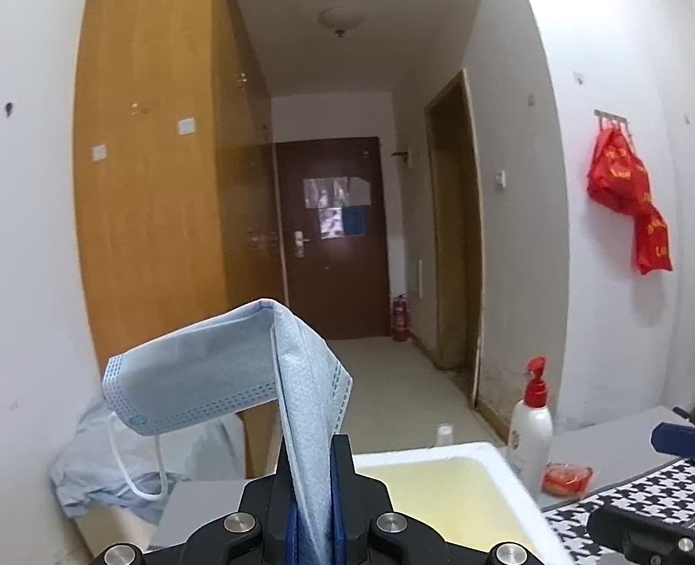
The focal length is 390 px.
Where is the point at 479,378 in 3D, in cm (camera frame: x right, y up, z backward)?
(79.5, -54.7, -216.9)

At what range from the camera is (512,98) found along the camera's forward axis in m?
1.540

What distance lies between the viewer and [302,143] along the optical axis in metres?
3.673

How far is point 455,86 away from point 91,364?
237.7cm

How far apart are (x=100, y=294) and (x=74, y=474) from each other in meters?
0.682

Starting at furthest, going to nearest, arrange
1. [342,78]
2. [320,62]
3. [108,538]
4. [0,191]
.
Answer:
1. [342,78]
2. [320,62]
3. [108,538]
4. [0,191]

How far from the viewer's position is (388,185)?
3792 mm

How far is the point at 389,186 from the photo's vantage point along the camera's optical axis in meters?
3.795

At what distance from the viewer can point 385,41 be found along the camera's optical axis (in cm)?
252.3

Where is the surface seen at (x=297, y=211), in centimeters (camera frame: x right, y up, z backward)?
(-47.7, 69.9, -373.8)

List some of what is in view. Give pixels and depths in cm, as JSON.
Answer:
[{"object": "white foam box", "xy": [500, 462], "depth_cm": 25.6}, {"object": "light blue face mask", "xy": [247, 368], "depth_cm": 13.5}]

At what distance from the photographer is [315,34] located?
2372 millimetres

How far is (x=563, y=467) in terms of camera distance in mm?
428

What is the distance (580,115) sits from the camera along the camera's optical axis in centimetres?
123.2

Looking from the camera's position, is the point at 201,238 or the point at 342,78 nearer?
the point at 201,238

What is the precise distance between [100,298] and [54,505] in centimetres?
77.5

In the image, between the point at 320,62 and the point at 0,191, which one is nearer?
the point at 0,191

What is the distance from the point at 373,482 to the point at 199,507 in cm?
45.5
